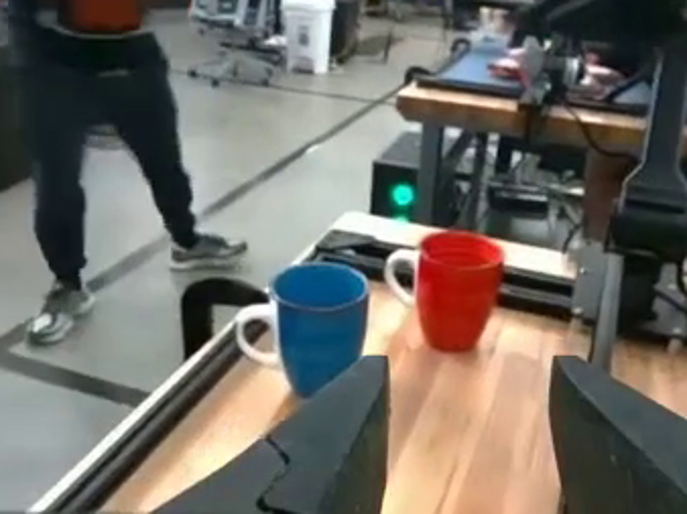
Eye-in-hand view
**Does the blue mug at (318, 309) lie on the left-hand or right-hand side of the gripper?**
left

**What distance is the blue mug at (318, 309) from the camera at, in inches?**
21.2 inches

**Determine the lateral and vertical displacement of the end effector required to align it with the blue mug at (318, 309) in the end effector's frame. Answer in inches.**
left: 3.7 inches; down: 6.2 inches

